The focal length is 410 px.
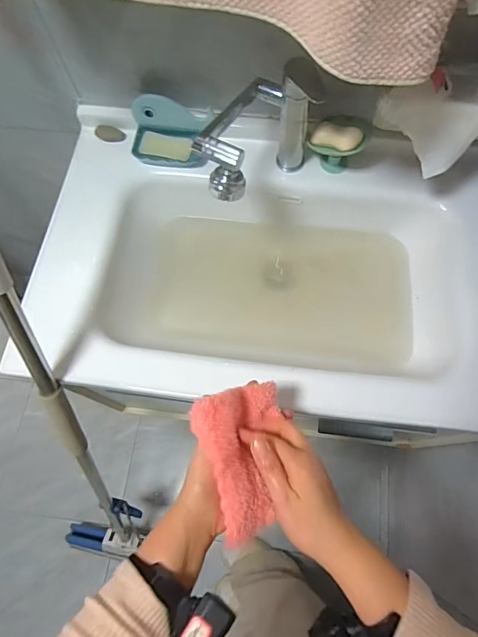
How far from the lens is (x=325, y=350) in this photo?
2.521 ft

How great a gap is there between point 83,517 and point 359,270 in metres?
1.195

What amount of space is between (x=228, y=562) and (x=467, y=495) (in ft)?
2.327

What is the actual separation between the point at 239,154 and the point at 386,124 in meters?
0.219

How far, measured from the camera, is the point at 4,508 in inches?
50.68

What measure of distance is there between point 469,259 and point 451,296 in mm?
65

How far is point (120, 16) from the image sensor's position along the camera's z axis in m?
0.651

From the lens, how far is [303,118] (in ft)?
2.001

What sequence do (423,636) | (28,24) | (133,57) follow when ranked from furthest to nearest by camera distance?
(133,57) > (28,24) > (423,636)

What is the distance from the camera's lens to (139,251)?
762 mm

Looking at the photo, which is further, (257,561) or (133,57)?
(257,561)

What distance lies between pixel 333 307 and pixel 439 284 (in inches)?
7.34

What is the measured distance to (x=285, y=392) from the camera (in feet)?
1.901

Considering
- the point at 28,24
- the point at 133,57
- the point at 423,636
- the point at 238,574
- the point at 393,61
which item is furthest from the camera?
the point at 238,574

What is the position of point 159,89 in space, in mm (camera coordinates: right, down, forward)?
(-142, -409, 724)

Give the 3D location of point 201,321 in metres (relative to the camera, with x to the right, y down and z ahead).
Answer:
(-0.072, 0.005, 0.798)

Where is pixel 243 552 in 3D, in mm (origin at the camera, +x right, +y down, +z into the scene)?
(13, 663, 1175)

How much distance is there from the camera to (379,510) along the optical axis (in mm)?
1233

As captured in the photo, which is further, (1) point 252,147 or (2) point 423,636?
(1) point 252,147

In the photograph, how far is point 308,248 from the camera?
0.772 meters

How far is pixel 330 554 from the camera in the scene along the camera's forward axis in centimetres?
35.1

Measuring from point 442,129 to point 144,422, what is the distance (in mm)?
1192
